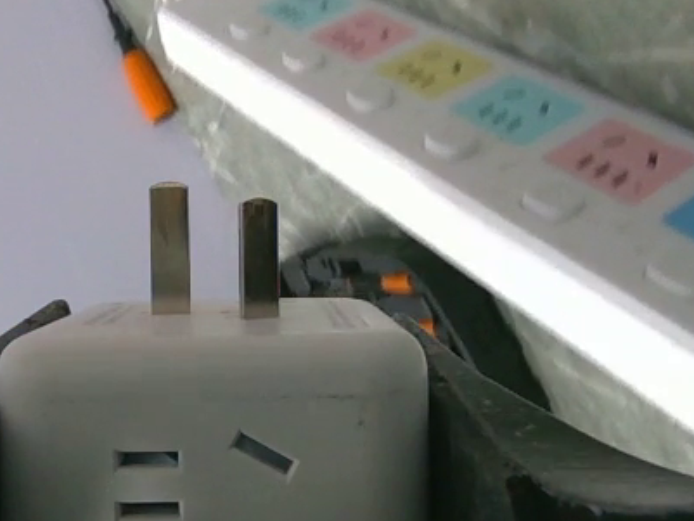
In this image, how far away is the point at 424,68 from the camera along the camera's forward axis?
29.1cm

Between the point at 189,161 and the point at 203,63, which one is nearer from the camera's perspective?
the point at 203,63

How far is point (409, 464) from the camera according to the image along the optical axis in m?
0.097

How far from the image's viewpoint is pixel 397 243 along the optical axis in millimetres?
416

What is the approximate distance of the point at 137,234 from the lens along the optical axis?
65.2cm

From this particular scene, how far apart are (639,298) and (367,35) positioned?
0.169 m

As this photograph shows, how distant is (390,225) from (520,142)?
20.2cm

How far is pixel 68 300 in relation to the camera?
24.55 inches

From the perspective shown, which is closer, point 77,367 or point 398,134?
point 77,367

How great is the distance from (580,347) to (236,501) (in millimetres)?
150

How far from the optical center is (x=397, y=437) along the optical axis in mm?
96

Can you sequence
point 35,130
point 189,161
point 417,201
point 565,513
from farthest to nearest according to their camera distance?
point 189,161 > point 35,130 > point 417,201 > point 565,513

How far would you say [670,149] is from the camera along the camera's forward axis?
0.794ft

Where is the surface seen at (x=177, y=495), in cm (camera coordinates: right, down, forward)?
(-2.1, 2.9, 9.1)

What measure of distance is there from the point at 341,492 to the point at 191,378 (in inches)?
0.92

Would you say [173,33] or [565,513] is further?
[173,33]

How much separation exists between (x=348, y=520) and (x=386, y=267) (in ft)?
1.082

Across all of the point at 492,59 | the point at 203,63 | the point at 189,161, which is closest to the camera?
the point at 492,59

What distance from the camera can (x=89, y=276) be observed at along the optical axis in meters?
0.631

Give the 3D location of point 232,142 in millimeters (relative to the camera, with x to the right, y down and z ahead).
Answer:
(-92, -94, 588)

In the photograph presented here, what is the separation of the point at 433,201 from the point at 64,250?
18.38 inches

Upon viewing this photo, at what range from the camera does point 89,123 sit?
2.091 feet

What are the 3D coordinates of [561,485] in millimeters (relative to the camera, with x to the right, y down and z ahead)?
(19, 20, 70)
